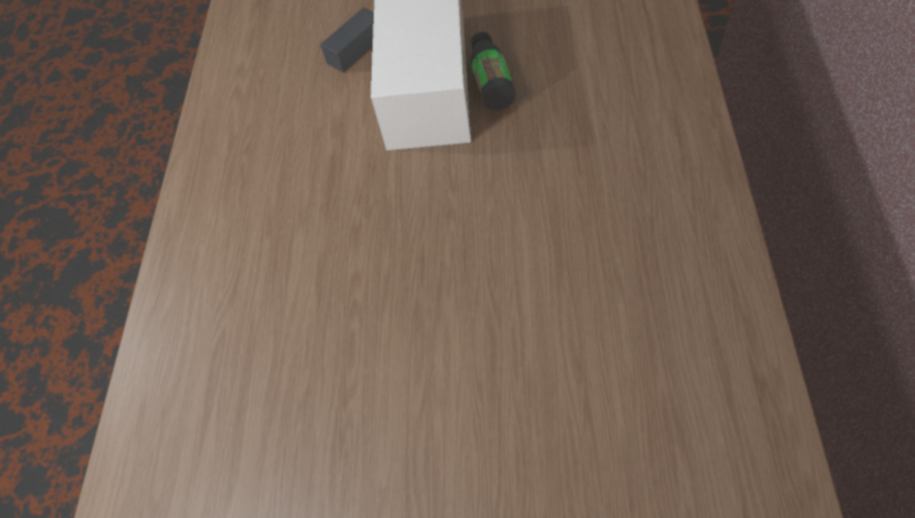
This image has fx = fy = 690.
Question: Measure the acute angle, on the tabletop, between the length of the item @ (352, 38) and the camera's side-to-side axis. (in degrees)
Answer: 51°.

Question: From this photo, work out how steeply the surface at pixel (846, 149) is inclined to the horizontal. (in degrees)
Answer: 90°.

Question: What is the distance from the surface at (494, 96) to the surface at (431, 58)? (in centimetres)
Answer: 10.3 cm.

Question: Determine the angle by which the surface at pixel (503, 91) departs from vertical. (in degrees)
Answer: 1°.

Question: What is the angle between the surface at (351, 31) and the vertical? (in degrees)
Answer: 89°.

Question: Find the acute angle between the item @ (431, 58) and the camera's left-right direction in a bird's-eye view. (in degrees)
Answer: 88°.

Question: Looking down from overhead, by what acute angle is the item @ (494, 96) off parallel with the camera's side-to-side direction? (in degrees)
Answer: 78°.

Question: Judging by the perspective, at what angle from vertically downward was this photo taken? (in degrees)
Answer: 32°.

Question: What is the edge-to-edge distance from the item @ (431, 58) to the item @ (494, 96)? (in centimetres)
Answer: 0.8 cm.

